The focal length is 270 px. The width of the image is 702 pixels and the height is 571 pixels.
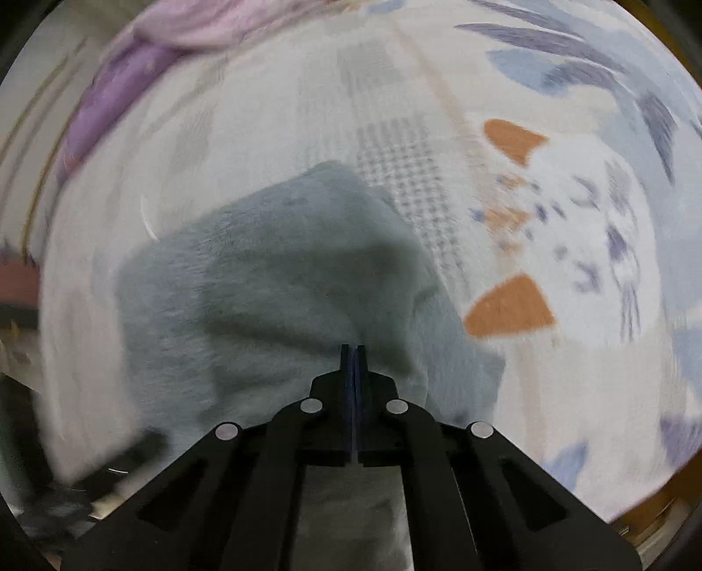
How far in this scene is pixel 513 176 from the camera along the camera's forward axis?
14.4 centimetres

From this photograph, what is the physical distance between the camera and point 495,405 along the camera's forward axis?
0.123 metres

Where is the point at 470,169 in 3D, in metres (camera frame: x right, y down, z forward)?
(0.076, -0.075, 0.151)

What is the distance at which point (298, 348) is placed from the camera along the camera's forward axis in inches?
5.59

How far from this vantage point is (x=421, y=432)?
0.210 feet

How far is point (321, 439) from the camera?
6.6 cm

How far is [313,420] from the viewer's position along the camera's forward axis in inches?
2.80

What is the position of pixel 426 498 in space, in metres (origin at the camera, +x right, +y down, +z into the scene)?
(0.016, 0.045, 0.043)

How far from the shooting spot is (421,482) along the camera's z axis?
0.154 ft

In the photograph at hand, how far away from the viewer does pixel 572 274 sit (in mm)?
125

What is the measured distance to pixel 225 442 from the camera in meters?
0.060

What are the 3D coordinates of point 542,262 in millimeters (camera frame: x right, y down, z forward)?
(113, -14, 131)
